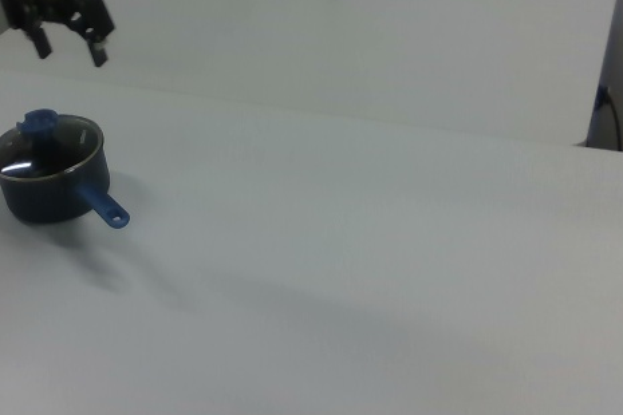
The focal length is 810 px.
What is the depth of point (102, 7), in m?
0.98
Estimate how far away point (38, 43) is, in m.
1.05
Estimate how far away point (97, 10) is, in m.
0.97
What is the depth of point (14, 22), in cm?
104.1
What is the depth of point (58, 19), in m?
0.99
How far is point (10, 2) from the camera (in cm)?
101.9
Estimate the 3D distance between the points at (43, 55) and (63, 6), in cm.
11.1
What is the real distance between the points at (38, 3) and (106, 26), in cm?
8.9
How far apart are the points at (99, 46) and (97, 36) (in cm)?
2.6
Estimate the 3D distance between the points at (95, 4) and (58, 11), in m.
0.05
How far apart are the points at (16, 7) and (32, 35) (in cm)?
4.1
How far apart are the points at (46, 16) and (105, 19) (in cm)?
7.8
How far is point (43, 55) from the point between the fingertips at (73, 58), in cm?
4.4
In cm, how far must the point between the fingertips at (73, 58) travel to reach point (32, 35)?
5.9
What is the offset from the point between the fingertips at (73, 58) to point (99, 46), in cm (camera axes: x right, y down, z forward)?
4.1, -1.0, -4.7
